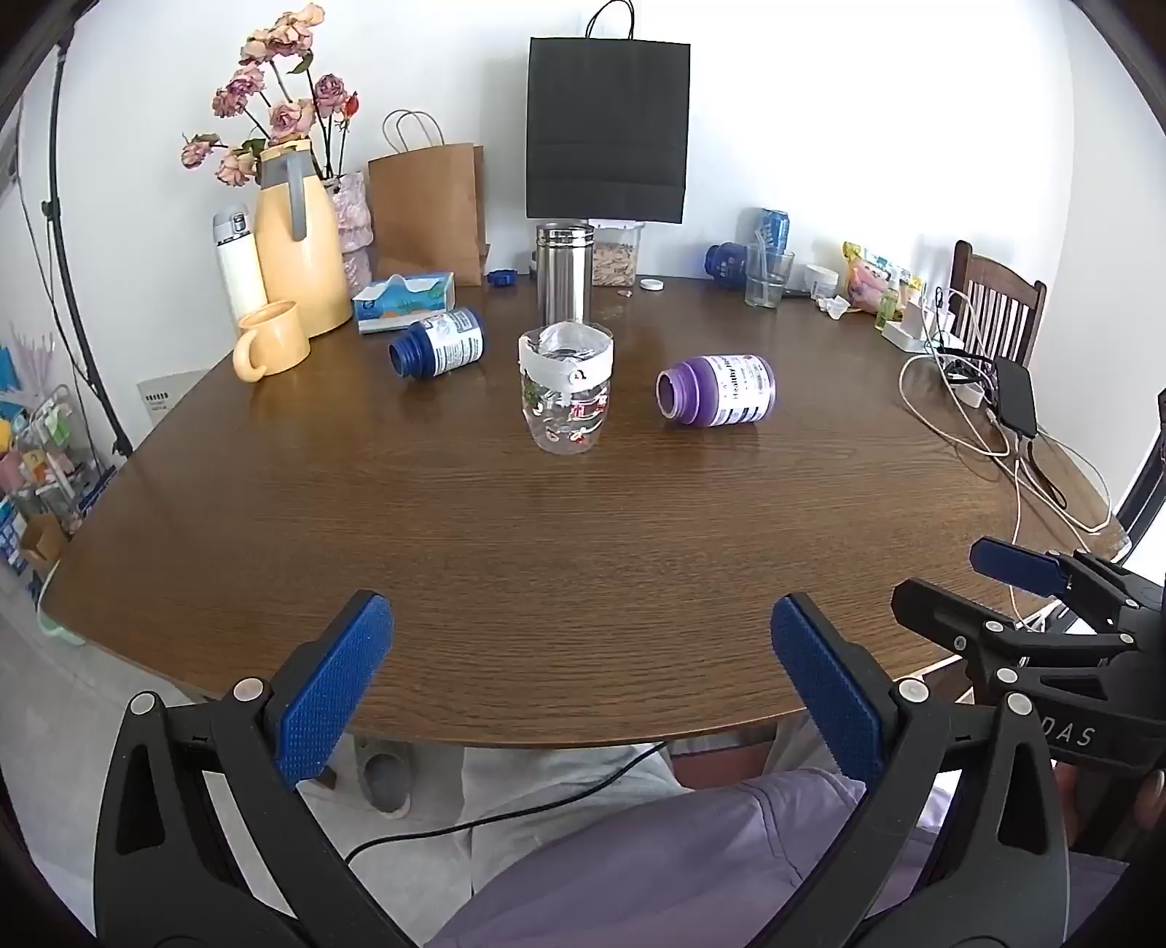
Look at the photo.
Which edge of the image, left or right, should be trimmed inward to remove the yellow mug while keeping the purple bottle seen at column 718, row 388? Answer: Left.
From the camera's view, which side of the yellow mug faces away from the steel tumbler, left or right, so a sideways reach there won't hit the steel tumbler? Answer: Left.
